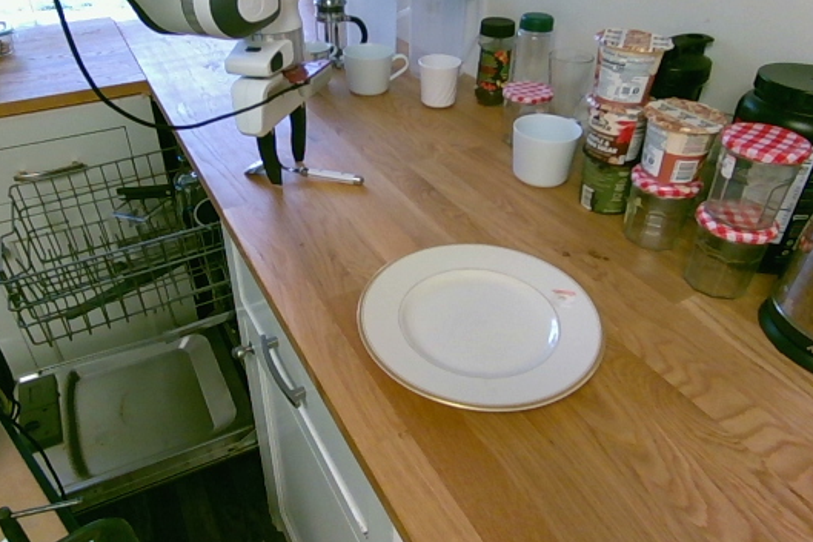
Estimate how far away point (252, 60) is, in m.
0.762
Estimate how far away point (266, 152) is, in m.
0.854
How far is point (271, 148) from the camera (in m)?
0.846
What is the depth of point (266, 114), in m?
0.796
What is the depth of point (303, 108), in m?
0.922
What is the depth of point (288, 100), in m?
0.853
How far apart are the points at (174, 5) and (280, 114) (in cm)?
19.8
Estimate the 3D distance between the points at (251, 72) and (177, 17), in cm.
10.7
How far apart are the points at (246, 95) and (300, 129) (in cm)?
16.8
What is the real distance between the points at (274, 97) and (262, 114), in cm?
4.6
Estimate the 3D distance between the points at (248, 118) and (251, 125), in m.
0.009
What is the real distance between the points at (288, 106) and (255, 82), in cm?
9.2
